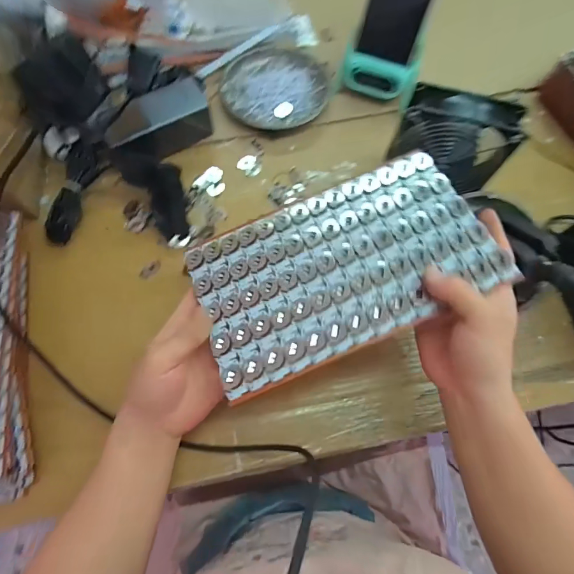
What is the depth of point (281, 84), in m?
0.494
